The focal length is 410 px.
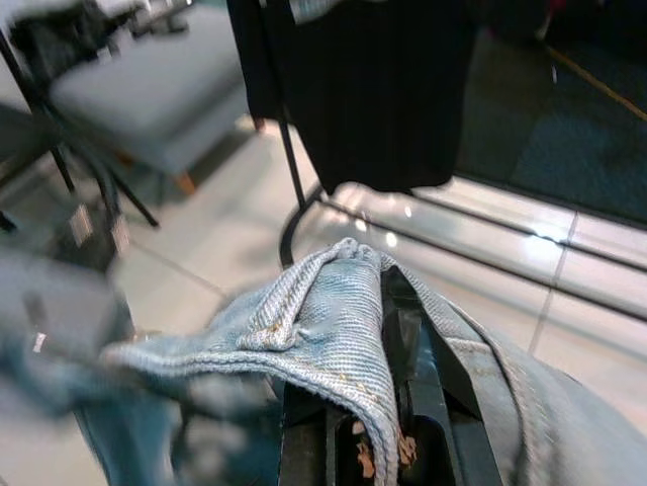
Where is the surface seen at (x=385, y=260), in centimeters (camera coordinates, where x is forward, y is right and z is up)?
(11.1, 1.7, -0.6)

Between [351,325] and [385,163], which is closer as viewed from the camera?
[351,325]

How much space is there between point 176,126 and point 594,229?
3.282ft

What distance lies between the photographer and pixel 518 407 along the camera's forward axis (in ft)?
0.323

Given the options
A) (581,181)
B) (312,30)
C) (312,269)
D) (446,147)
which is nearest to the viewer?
(312,269)

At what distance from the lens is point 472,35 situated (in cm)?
57.1

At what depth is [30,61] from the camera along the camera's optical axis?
1.035 metres

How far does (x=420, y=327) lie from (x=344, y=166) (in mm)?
684

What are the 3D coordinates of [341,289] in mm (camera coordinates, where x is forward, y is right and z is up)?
(88, 4, -11)

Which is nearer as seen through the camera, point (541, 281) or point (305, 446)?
point (305, 446)

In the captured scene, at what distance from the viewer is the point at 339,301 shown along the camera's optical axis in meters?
0.083

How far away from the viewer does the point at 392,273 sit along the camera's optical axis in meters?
0.094

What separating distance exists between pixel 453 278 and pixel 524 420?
2.754 feet

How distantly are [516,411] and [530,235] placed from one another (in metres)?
0.930

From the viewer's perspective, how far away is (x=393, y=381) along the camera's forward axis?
0.214 ft

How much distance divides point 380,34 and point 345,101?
111 millimetres

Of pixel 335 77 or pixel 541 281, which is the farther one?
pixel 541 281

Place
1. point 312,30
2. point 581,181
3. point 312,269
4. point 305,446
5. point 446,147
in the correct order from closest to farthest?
1. point 305,446
2. point 312,269
3. point 312,30
4. point 446,147
5. point 581,181

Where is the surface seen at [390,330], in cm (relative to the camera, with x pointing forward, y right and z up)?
(7.2, 1.2, -1.6)

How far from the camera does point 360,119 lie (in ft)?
2.171

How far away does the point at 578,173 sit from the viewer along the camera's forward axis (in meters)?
1.016

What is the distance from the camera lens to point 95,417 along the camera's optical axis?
0.132 m

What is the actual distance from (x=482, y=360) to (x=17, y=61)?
1315mm
